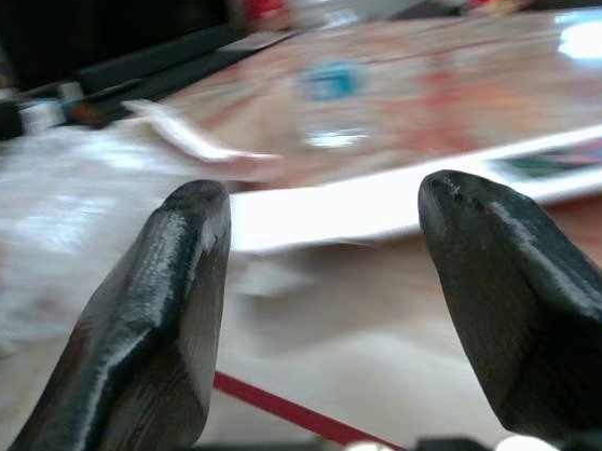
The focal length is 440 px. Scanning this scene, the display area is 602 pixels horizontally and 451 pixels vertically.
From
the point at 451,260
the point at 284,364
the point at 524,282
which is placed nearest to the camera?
the point at 524,282

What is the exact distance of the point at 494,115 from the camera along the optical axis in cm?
38.6

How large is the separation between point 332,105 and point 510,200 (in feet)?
1.004

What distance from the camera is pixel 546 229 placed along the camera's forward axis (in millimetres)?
66

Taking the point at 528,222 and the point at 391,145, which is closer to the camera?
the point at 528,222

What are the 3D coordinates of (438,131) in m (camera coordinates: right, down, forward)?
(0.115, -0.079, 0.372)

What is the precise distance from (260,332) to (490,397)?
0.130 m

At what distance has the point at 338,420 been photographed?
157mm

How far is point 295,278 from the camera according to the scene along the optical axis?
8.43 inches

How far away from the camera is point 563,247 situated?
0.063 meters

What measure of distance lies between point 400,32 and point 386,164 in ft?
1.882

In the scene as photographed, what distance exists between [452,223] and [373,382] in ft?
0.333

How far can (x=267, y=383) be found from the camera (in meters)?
0.173

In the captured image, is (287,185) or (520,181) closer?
(520,181)

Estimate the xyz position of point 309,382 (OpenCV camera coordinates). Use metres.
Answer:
(0.003, 0.061, 0.169)

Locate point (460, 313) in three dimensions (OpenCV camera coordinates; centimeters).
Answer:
(3.0, 1.6, 8.2)

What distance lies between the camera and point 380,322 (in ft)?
0.611

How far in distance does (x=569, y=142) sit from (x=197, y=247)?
10.45 inches

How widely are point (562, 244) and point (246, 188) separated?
0.813 feet

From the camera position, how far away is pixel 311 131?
0.415 meters

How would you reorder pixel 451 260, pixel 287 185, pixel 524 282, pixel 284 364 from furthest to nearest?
1. pixel 287 185
2. pixel 284 364
3. pixel 451 260
4. pixel 524 282

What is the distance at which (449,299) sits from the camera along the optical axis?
0.289 feet

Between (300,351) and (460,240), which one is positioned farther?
(300,351)
